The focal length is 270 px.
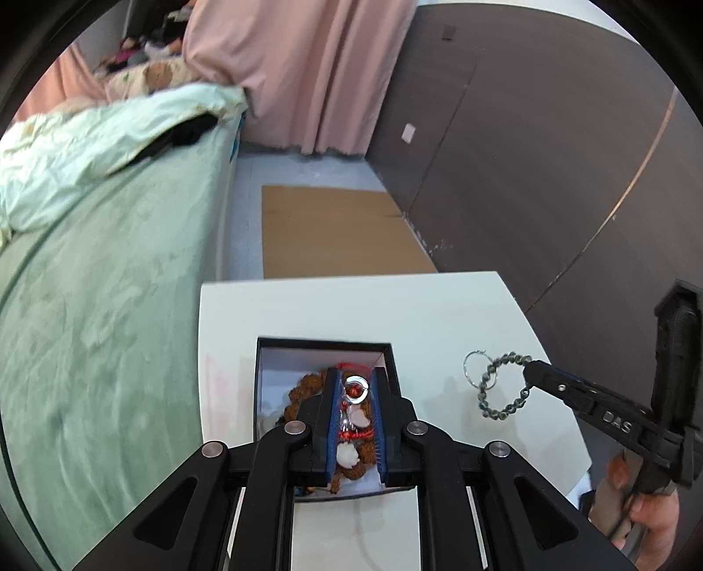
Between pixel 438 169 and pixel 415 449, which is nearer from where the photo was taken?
pixel 415 449

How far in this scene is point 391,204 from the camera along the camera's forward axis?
53.19 inches

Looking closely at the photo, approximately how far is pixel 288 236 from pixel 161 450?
3.094 ft

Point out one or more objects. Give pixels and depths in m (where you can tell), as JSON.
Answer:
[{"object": "brown beaded bracelet", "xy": [303, 391]}, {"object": "black box", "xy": [264, 387]}, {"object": "cardboard sheet", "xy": [338, 229], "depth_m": 1.114}, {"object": "white table", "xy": [352, 303], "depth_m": 0.305}, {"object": "dark wall", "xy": [548, 154], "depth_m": 0.535}]

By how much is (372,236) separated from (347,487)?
1057 mm

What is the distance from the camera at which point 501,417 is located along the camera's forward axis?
256mm

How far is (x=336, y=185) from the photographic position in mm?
1350

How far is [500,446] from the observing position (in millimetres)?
65

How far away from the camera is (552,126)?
488 mm

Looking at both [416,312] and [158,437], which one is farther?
[416,312]

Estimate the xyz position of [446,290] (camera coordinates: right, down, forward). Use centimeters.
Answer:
(12.8, -2.0, 35.9)

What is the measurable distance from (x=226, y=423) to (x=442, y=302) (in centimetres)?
28.7

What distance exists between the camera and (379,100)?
1249mm

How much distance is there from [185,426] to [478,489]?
8.82 inches

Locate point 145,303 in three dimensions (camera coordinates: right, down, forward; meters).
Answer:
(-0.228, -0.002, 0.232)

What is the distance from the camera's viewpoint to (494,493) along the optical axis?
5.1 centimetres

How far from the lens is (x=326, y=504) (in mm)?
173

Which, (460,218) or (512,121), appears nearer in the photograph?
(512,121)
